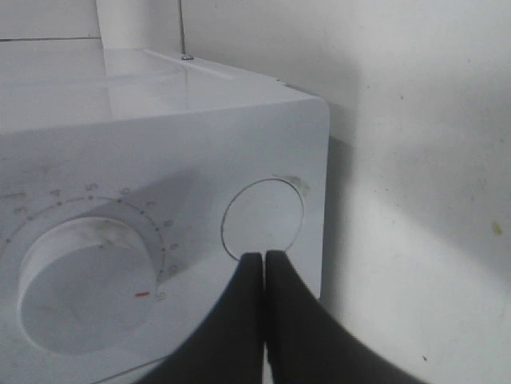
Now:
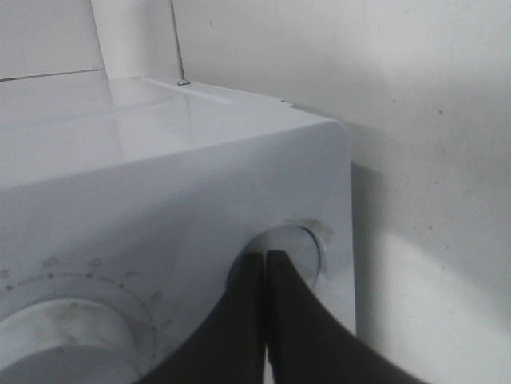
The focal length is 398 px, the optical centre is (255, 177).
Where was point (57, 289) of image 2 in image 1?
[95, 208]
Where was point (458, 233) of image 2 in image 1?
[406, 193]
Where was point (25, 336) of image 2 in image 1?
[74, 237]
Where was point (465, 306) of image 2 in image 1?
[407, 250]
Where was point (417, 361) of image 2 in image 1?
[369, 298]
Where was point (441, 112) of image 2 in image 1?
[402, 97]
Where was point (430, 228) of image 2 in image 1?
[387, 190]
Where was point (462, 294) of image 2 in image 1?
[406, 241]
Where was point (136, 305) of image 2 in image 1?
[152, 228]
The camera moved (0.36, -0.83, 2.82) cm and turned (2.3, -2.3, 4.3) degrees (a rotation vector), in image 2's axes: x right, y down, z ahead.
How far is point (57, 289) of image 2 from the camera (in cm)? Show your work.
Match in image 1: (95, 208)
Lens distortion: small
Without the rotation = (95, 208) rotated by (-2.3, 2.3, -4.3) degrees = (116, 235)
Shift in x = 116 − 57 = 59 px
Pixels from centre = 116 − 255 = -139 px
Depth = (focal length × move right − pixels from centre × move ahead) ÷ shift = (398 × 0.36 − (-139) × 2.82) ÷ 59 = (143.28 − (-391.98)) ÷ 59 = 535.26 ÷ 59 = 9.1 cm
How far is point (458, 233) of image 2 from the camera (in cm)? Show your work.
Match in image 1: (406, 193)
Lens distortion: small
Without the rotation = (406, 193) rotated by (-2.3, 2.3, -4.3) degrees = (426, 197)
Shift in y = 197 − 233 = -36 px
Pixels from centre = 197 − 177 = 20 px
Depth = (focal length × move down − pixels from centre × move ahead) ÷ shift = (398 × (-0.83) − 20 × 2.82) ÷ (-36) = (-330.34 − 56.4) ÷ (-36) = -386.74 ÷ (-36) = 10.7 cm
